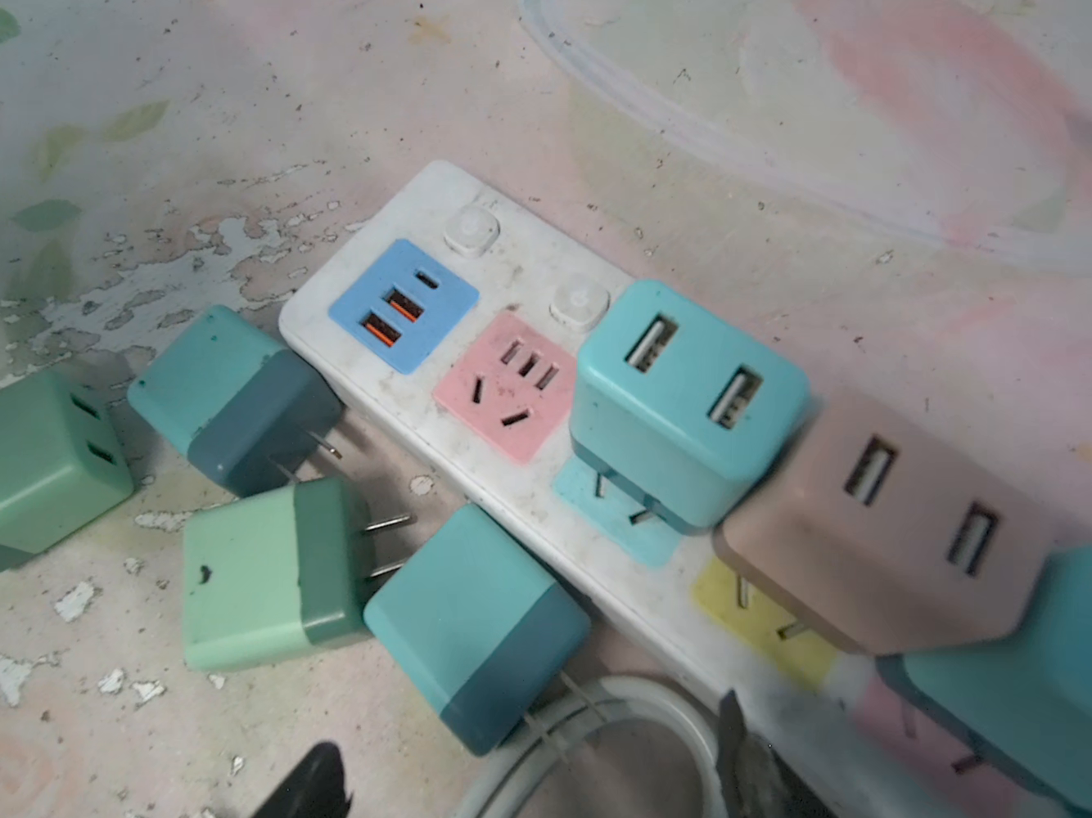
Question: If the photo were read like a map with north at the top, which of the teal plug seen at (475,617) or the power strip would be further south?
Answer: the teal plug

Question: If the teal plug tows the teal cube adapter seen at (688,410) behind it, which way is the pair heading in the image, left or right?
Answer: left

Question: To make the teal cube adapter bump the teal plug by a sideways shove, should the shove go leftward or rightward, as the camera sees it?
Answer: leftward

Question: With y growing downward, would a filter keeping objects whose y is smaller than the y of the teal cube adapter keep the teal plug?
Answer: no

